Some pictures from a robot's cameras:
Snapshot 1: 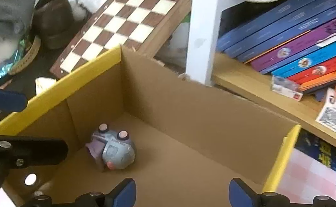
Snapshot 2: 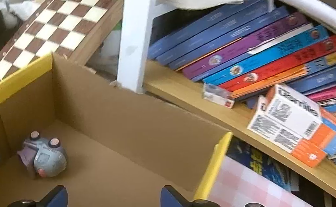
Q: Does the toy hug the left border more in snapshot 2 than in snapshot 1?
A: yes
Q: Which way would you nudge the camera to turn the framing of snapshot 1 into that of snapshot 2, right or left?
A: right
